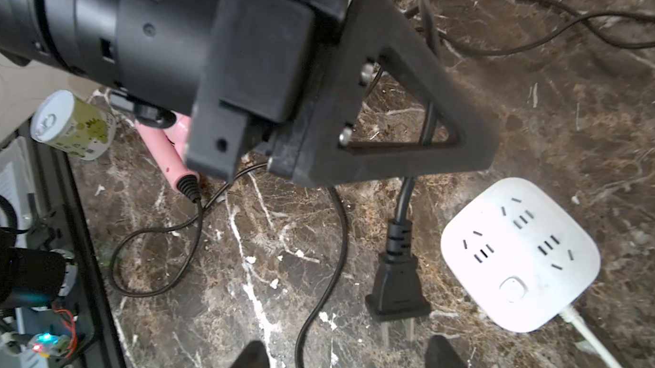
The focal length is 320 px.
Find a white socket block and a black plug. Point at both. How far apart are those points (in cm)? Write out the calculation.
White socket block: at (522, 256), depth ≈ 25.7 cm
Black plug: at (402, 279), depth ≈ 13.9 cm
Difference in the image plane ≈ 12.0 cm
Depth difference = 25.7 − 13.9 = 11.8 cm
Distance = √(difference in the image plane² + depth difference²) = √(12.0² + 11.8²) = 16.8 cm
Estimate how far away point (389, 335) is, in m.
0.292
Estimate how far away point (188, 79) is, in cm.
9.9
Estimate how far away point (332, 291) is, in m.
0.318
